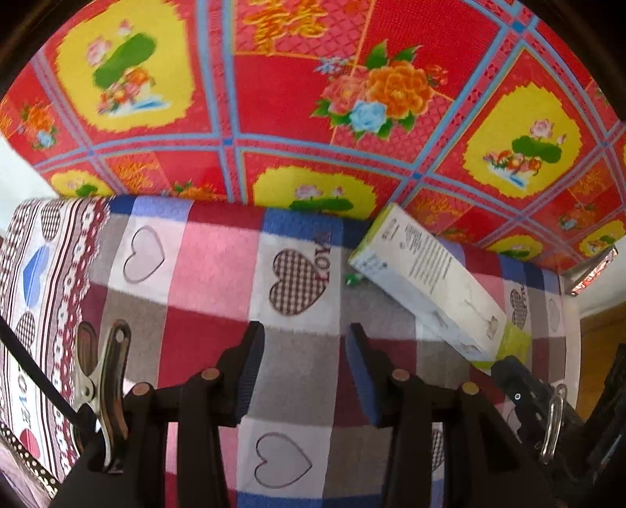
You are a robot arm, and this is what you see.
- the spot at (189, 303) camera distance: 18.4 cm.
- the spot at (309, 183) vs the spot at (416, 103) farther: The spot at (309, 183).
- the spot at (240, 233) distance from lens: 20.9 cm.
- camera-to-spot at (227, 413) distance: 6.5 cm.
- distance from the spot at (416, 103) to the spot at (309, 183): 11.0 cm.
- the spot at (151, 228) minus the spot at (231, 385) depth: 12.6 cm.
